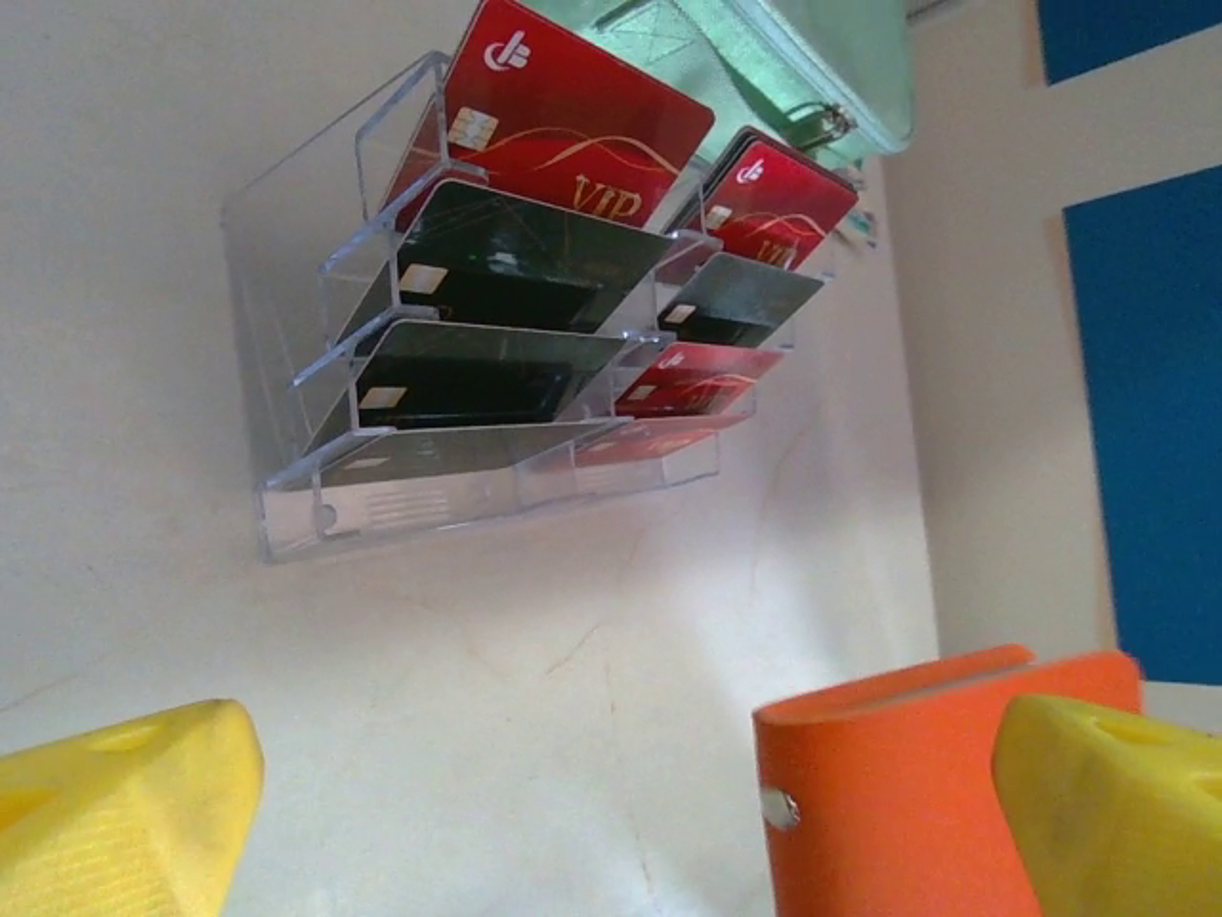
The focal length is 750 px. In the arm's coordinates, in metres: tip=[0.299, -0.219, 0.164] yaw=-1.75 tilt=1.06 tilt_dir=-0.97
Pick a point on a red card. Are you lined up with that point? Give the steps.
Red card: pixel (575, 128)
Spot straight below the gripper: (158, 683)
Offset right in the image ≈ 0.041 m
Offset up in the image ≈ 0.130 m
Image right, in the arm's axes = (cos(yaw), sin(yaw)) = (cos(-1.75), sin(-1.75)) = (-0.178, -0.984)
Image up, in the arm's axes = (-sin(yaw), cos(yaw)) = (0.984, -0.178)
Move = offset right × image right + offset up × image up = 0.041 × (-0.178, -0.984) + 0.130 × (0.984, -0.178) = (0.121, -0.063) m
Goal = tip + move = (0.299, -0.219) + (0.121, -0.063) = (0.420, -0.282) m
Distance to move = √(0.121² + (-0.063)²) = 0.136 m
Lined up (within 0.02 m)? 0.136 ≥ 0.02, so no
